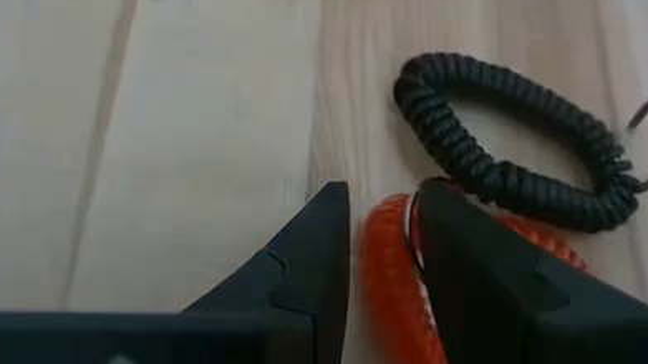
The small black coiled spring keychain located at (x=440, y=73) sits on which side of the fingers, left or right?
Answer: The lateral correction needed for the small black coiled spring keychain located at (x=440, y=73) is to the right.
How far in front of the tool tip does the small black coiled spring keychain located at (x=440, y=73) sit along the gripper's axis, ignoring sideways offset? (Unit: inches)
Answer: The approach-axis offset between the TCP and the small black coiled spring keychain located at (x=440, y=73) is 1.0 inches.
Compute the up-down displacement of the small black coiled spring keychain located at (x=440, y=73) from the gripper's pointing axis in the end effector's frame. (Unit: inches)
Answer: In the gripper frame, the vertical correction needed to align with the small black coiled spring keychain located at (x=440, y=73) is 0.8 inches up.
